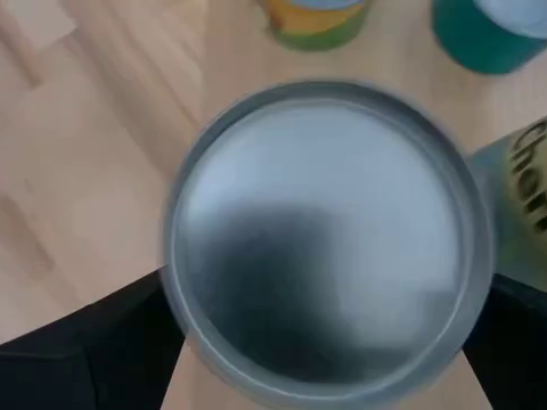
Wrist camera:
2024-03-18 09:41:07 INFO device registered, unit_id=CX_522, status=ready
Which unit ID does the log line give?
CX_522
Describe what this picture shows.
A close view of a round, silver-topped container between two black gripper fingers, with other containers around it on a light wooden surface.
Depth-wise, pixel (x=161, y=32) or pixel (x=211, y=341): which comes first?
Pixel (x=211, y=341)
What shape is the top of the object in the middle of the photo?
It is round, like a circle.
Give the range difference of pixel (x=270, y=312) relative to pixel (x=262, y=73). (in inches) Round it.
-4 inches
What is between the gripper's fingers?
A round container with a silver top
